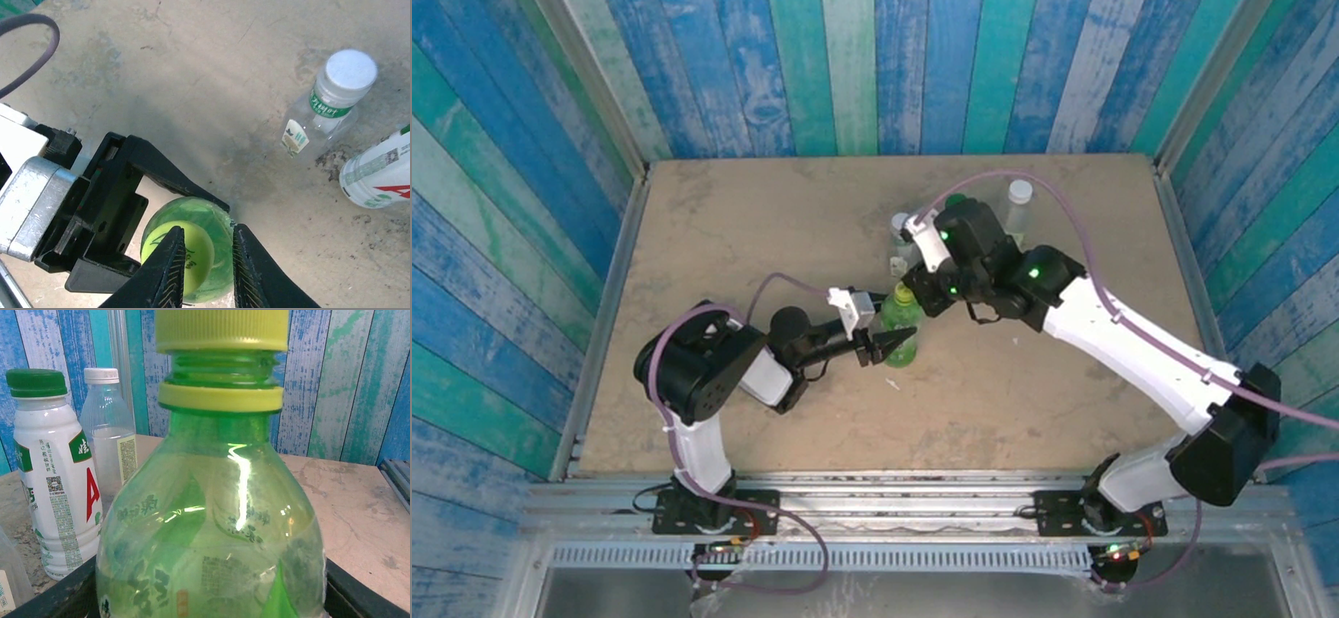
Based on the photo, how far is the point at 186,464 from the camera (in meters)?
0.06

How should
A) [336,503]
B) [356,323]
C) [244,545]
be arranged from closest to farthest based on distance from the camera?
[244,545], [336,503], [356,323]

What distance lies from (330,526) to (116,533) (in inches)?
13.99

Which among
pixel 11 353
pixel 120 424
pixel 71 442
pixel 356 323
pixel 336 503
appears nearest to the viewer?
pixel 71 442

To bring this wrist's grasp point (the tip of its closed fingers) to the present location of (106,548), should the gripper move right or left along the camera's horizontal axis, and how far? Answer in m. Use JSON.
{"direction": "left", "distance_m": 0.026}

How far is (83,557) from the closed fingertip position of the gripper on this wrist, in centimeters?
20.2

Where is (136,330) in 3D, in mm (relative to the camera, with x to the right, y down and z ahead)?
(-199, -384, 712)

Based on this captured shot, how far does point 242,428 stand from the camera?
0.06m

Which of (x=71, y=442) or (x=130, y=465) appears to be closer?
(x=71, y=442)

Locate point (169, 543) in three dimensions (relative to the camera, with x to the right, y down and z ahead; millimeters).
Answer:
(-8, 17, 53)

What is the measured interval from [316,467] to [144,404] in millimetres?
536

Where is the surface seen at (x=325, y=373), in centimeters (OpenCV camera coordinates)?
(27.7, -21.1, 57.9)

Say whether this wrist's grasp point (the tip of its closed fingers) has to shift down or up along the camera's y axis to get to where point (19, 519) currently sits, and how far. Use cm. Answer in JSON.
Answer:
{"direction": "down", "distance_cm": 4.6}

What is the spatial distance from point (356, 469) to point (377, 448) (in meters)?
0.12

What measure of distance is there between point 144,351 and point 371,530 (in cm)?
70.0

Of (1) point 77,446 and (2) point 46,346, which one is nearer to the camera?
(1) point 77,446

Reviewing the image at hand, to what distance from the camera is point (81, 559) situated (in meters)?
0.24

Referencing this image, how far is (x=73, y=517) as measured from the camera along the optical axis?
0.23 meters

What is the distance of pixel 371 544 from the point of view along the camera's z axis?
0.32 metres

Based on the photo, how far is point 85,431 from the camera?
315 mm

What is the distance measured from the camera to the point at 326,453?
0.65 m

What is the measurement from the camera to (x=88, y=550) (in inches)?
9.76

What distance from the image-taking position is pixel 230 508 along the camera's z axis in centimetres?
5.5

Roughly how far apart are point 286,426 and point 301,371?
138mm

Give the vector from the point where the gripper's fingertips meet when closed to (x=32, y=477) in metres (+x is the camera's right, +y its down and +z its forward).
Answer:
(-0.144, -0.023, 0.109)

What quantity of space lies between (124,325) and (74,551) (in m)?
0.68
